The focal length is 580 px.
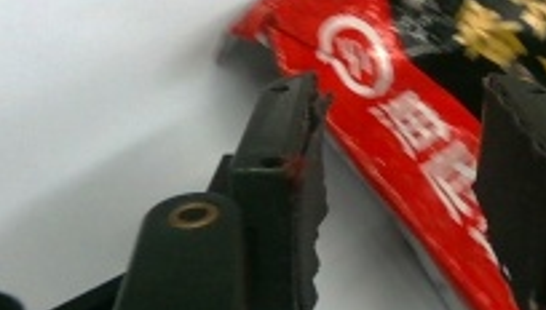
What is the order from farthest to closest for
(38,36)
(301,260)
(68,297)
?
(38,36) > (68,297) > (301,260)

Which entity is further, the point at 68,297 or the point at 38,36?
the point at 38,36

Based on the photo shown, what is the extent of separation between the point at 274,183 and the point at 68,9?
12.9 cm

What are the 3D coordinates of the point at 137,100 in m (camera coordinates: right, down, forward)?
(-0.038, -0.016, 0.169)

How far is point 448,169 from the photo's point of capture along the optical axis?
5.96 inches

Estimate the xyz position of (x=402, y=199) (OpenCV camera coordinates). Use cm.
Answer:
(3.4, 1.1, 14.7)

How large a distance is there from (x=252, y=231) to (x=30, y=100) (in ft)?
0.370

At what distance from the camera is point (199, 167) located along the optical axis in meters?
0.164

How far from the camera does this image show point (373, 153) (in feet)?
0.495

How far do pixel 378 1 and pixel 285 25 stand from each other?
0.094 feet

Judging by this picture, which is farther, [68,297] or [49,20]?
[49,20]

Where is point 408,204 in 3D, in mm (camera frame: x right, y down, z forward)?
(35, 13, 147)

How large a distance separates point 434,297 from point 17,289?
10.5 centimetres

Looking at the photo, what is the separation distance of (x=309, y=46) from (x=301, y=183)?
3.44 inches

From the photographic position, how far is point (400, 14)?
16.3cm

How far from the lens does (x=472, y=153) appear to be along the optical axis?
0.154 meters

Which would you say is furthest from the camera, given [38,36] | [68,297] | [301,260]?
[38,36]

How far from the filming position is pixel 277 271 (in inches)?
2.98

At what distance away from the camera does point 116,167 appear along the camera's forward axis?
16.2cm

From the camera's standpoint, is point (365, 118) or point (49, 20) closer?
point (365, 118)

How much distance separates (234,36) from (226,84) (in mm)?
17

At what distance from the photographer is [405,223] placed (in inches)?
5.76

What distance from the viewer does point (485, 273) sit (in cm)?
13.9
